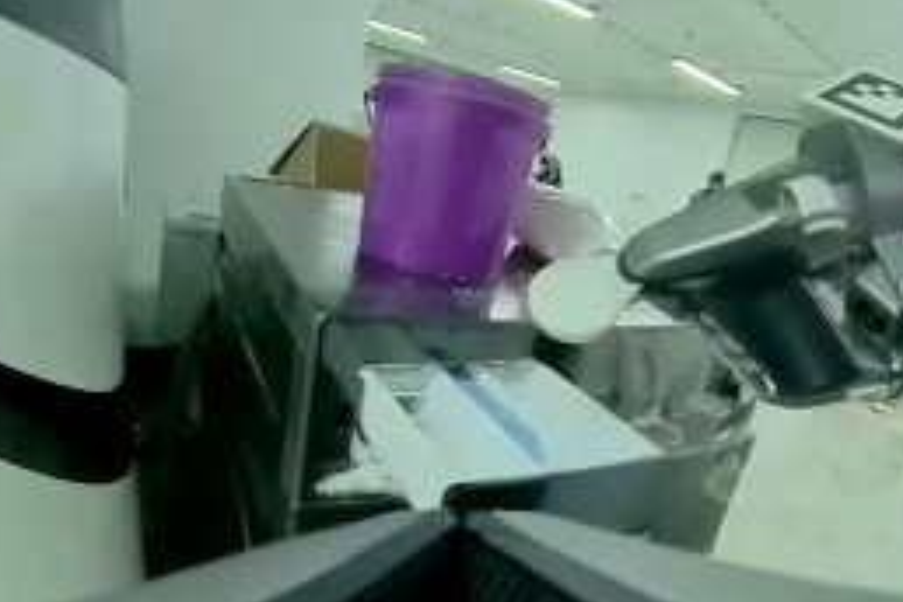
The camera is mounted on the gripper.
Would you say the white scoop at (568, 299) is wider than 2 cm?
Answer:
yep
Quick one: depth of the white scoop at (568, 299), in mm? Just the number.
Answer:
250
